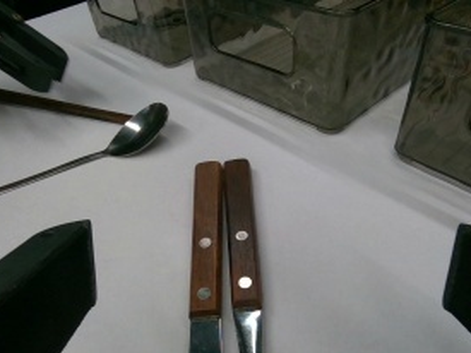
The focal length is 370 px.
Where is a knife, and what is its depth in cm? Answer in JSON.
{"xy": [204, 311], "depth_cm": 15.4}
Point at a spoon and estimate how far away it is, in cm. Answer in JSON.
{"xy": [136, 134], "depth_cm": 24.7}
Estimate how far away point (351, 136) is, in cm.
24.1
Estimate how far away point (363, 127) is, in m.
0.245
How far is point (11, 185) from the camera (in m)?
0.244
